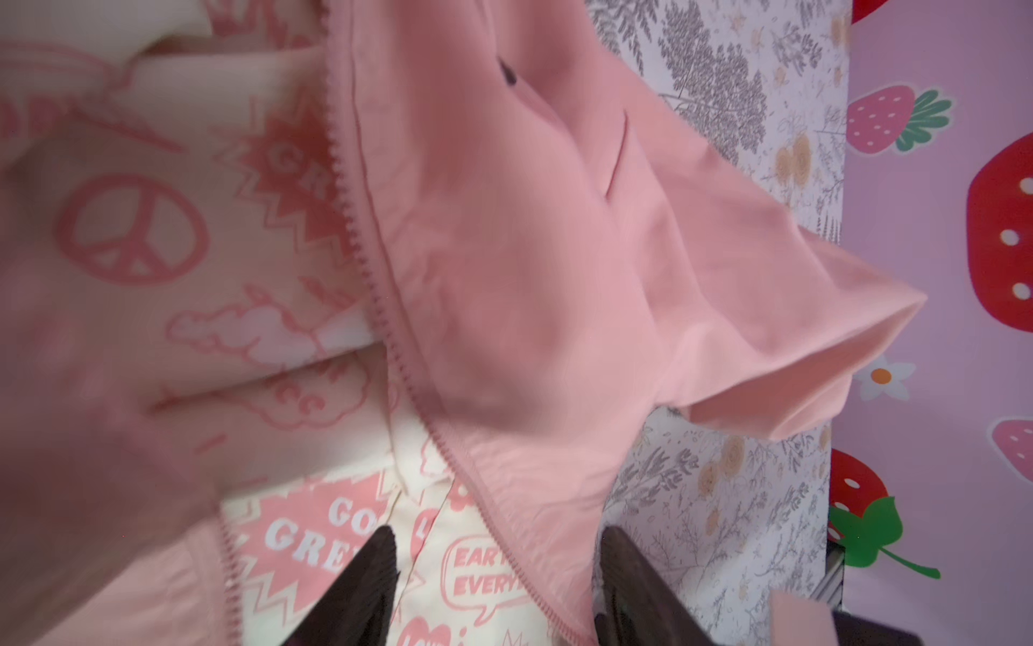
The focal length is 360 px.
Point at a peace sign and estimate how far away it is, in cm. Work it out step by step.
Location: (131, 230)
Endpoints: (108, 281), (160, 182)
Size in pixels = sqrt((160 - 108)^2 + (281 - 182)^2) = 112 px
True size: about 2.8 cm
Depth = focal length * true size / size in pixels = 360 * 2.8 / 112 = 9.0 cm
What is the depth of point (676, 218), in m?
0.151
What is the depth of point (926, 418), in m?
0.425
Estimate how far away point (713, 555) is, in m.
0.307
